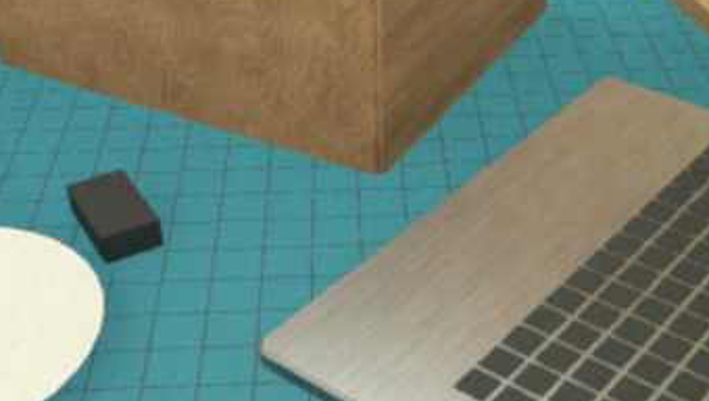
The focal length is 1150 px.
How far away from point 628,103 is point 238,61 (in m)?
0.244

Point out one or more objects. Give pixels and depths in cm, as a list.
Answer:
- laptop (699, 299): 56.0 cm

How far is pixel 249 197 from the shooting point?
667 mm

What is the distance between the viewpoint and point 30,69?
79.7 centimetres

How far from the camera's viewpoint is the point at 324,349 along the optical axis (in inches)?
21.27

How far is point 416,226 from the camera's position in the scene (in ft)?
2.030

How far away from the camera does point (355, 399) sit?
51.2 centimetres

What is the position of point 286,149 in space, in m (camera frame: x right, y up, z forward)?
(-0.042, 0.031, 0.709)

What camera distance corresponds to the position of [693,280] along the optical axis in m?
0.573

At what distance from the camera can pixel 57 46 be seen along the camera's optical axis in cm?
77.0

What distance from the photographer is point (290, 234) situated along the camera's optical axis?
0.636 m

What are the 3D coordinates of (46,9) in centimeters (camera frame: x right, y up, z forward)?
(-20.0, 12.4, 75.6)
